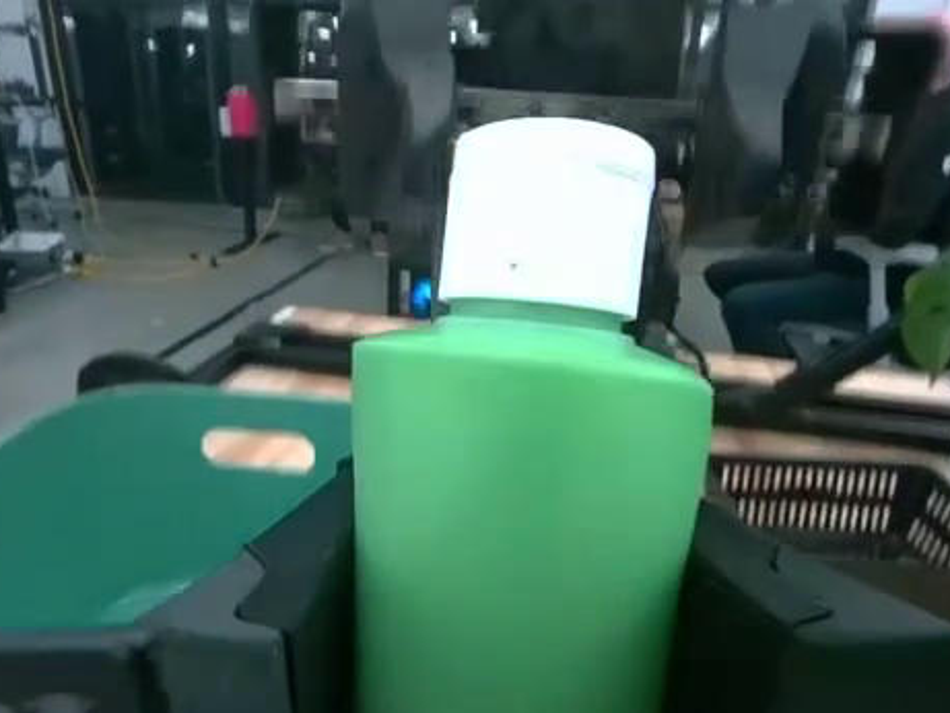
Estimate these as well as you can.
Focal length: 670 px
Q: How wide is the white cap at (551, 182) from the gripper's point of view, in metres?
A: 0.025
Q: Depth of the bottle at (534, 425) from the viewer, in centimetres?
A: 6.9
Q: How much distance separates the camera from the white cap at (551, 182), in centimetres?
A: 7.9
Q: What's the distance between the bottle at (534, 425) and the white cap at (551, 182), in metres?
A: 0.030
